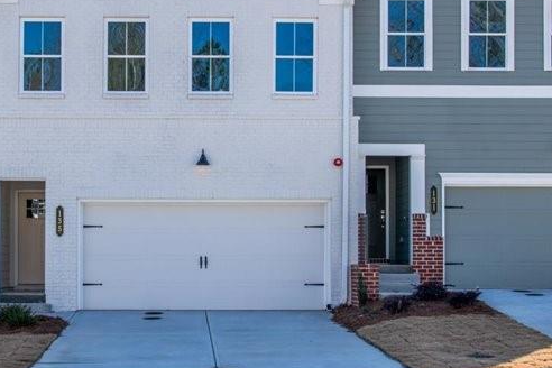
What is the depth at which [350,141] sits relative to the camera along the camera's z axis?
804 inches

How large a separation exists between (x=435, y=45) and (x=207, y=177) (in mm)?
5464

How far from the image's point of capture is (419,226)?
2094 centimetres

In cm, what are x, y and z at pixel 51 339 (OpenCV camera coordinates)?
(-378, 262, 1690)

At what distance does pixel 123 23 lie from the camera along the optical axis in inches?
789

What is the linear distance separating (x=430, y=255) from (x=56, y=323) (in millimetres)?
7642

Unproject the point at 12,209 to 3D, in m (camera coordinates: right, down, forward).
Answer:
(-5.71, 0.56, 21.66)

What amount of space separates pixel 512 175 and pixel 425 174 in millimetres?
1763

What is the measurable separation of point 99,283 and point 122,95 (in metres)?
3.79

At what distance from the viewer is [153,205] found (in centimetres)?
2035

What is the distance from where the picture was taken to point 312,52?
20.4 m

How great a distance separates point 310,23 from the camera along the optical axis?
20.4 metres

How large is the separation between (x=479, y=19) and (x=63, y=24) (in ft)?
28.0

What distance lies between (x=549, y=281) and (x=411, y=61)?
5.28 meters

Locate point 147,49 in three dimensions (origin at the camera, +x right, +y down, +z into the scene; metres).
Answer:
(-2.56, -2.68, 20.03)

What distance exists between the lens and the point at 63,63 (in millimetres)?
19829

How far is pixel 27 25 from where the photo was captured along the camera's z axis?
19810mm

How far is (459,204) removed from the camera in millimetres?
21251
